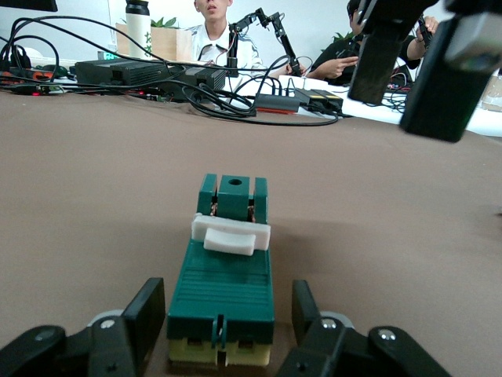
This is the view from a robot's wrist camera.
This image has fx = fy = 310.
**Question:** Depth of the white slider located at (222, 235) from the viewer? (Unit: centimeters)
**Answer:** About 14.2 cm

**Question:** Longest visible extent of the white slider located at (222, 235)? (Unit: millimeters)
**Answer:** About 37 mm

